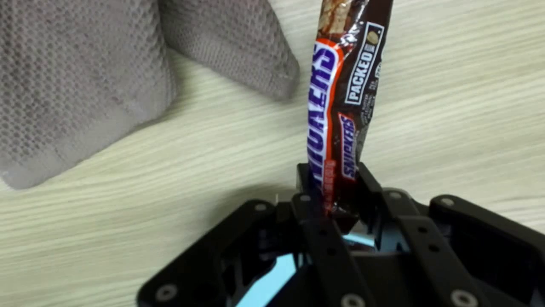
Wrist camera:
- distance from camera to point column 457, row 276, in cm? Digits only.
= 7.6
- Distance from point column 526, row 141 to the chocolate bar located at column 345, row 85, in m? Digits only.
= 0.178
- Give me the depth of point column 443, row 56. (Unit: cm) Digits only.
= 21.4
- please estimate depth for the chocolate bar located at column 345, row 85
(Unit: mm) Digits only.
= 132
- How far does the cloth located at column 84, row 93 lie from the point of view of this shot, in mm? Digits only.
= 223
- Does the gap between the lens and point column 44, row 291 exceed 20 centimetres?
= yes
